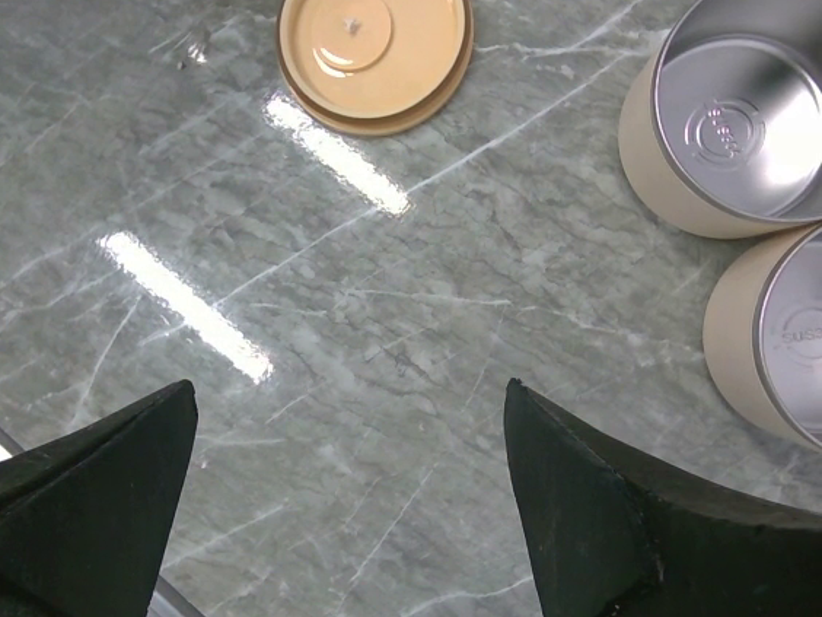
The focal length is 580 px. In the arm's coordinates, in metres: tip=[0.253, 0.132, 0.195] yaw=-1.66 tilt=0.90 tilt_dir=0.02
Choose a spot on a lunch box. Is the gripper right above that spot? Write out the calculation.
Lunch box: at (655, 167)
Spot straight below the gripper: (407, 362)
Error right in the image: about 0.123 m
Error up in the image: about 0.095 m
Image right, in the arm's axes = (cos(yaw), sin(yaw)) = (cos(-1.66), sin(-1.66)) = (-0.089, -0.996)
Image up, in the arm's axes = (-sin(yaw), cos(yaw)) = (0.996, -0.089)
Move = error right * image right + error up * image up = 0.123 * (-0.089, -0.996) + 0.095 * (0.996, -0.089) = (0.084, -0.131) m
Goal = tip + move = (0.253, 0.132) + (0.084, -0.131) = (0.337, 0.001) m
Distance to move = sqrt(0.084^2 + (-0.131)^2) = 0.156 m
Lined up (within 0.02 m)? 0.156 >= 0.02, so no
